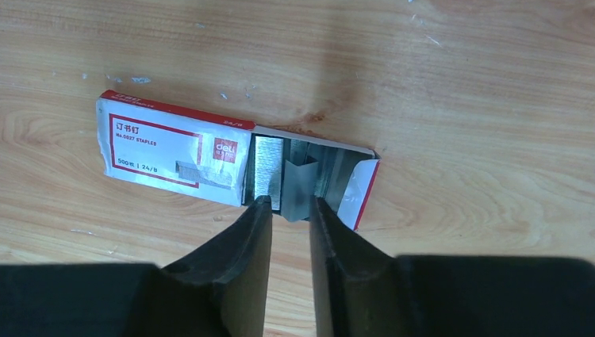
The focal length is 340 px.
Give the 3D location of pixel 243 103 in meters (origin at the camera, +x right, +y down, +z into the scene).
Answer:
(-0.023, -0.028, 0.148)

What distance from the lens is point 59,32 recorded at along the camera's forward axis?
0.143 m

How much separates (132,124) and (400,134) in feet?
0.379

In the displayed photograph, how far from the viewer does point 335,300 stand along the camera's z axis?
0.247ft

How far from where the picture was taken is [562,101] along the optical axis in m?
0.133

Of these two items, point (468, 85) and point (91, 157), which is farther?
point (91, 157)

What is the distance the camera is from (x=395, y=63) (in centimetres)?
13.3

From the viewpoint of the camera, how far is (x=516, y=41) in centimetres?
12.6

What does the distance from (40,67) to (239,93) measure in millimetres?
94

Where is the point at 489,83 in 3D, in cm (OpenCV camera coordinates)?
(7.5, -3.3, 13.3)

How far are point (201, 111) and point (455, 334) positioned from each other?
140mm

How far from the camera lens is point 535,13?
12.1 cm

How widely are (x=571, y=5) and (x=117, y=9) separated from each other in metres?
0.171

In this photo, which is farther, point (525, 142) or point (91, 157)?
point (91, 157)

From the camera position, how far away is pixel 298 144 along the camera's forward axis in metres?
0.146

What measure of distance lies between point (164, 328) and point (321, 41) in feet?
0.384

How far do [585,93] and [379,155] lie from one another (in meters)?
0.080

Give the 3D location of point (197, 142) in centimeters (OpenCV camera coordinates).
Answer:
(-4.3, -1.1, 14.5)

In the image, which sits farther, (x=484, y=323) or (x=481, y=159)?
(x=481, y=159)

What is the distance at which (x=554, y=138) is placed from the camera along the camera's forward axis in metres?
0.139

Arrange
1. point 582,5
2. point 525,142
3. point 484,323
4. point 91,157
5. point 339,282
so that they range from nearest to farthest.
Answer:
point 484,323 < point 339,282 < point 582,5 < point 525,142 < point 91,157

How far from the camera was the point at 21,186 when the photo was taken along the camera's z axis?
0.599 ft

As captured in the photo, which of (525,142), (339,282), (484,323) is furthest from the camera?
(525,142)
